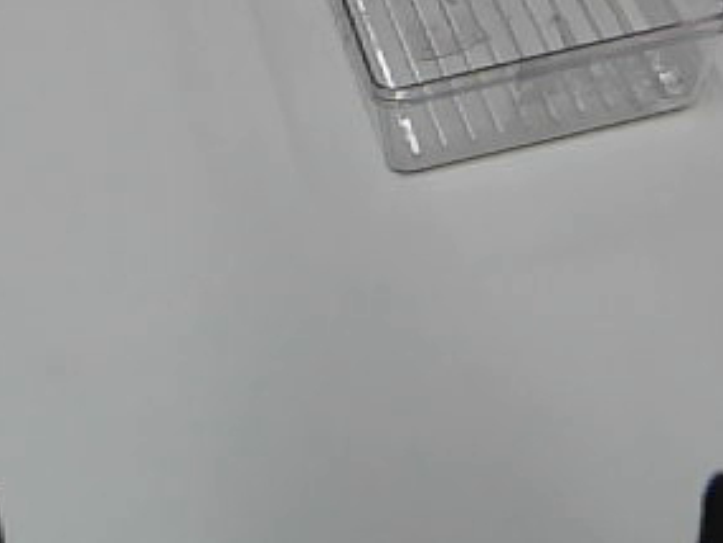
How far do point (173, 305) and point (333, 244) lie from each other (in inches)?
2.38

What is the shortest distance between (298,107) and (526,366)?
0.474 ft

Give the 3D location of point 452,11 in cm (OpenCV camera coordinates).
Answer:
(3.8, -10.7, 51.5)

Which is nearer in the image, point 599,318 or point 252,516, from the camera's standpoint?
point 252,516

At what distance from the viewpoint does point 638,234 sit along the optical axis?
442 mm

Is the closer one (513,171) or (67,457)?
(67,457)

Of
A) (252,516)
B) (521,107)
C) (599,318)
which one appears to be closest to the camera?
(252,516)

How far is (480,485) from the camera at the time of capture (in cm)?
38.7

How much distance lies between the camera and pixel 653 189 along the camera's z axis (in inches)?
17.86

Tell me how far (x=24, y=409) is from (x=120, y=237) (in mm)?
74

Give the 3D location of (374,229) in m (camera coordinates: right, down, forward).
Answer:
(0.005, -0.015, 0.449)

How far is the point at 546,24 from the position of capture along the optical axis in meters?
0.51

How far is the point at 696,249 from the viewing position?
0.44m

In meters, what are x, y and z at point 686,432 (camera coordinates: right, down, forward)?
(0.101, 0.050, 0.395)

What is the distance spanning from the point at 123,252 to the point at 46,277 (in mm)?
28

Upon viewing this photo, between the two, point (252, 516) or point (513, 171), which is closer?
point (252, 516)

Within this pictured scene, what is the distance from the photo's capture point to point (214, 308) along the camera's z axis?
0.43 meters

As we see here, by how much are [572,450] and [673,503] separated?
3.4cm

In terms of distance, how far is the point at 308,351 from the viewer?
1.378 feet

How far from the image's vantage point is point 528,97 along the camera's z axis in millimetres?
449

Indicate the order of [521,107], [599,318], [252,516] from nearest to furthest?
[252,516], [599,318], [521,107]

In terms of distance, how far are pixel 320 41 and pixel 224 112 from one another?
53 mm

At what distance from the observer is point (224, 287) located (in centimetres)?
43.7
